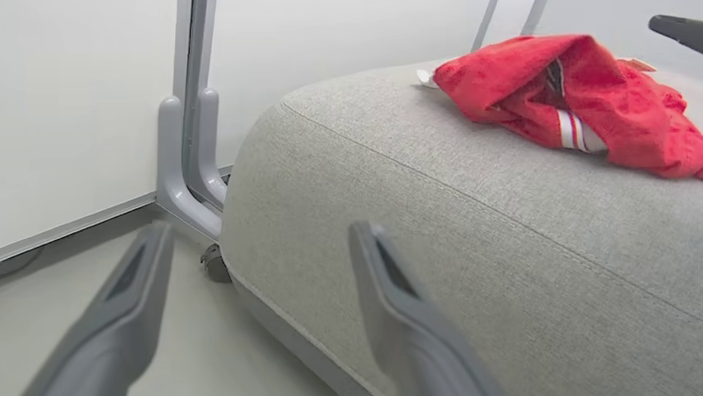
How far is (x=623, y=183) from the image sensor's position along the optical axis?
413mm

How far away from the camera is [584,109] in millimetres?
423

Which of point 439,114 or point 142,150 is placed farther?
point 142,150

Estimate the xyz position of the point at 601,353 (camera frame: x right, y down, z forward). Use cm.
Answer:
(16.4, 10.3, 33.6)

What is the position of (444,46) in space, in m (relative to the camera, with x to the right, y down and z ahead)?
(0.263, -0.435, 1.408)

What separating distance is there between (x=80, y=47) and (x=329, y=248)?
39.2 cm

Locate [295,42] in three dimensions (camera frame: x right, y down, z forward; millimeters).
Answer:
(-104, -288, 867)

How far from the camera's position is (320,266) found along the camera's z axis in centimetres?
46.7

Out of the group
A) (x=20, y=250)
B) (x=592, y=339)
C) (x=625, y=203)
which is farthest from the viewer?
(x=20, y=250)

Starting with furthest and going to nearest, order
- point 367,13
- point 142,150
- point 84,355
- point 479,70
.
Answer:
point 367,13, point 142,150, point 479,70, point 84,355

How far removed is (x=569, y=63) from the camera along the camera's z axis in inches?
16.55

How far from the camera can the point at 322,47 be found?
94.6cm

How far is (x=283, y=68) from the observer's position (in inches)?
34.46

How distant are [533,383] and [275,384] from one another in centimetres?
33.6

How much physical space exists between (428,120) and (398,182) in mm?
84

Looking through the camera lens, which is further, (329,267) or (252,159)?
(252,159)

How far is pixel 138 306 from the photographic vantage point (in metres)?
0.075

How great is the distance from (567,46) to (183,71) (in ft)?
1.681

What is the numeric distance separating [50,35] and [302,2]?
0.456m

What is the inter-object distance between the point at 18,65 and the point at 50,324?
0.334 metres

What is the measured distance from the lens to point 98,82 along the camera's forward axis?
57.1 centimetres

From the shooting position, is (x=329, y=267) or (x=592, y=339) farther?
(x=329, y=267)

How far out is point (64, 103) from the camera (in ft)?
1.772
